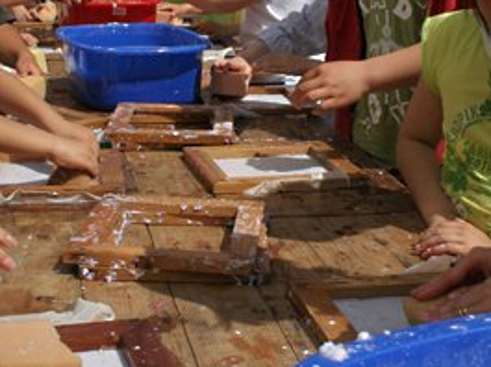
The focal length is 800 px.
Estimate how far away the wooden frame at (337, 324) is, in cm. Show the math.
Opposite edges: (289, 291), (429, 280)
Actual size ≈ 28.0 cm
Size in the image = √((429 − 289)² + (291 − 280)²) = 140 px
Depth = focal length × actual size ÷ size in the image = 800 × 28.0 ÷ 140 = 160.0 cm
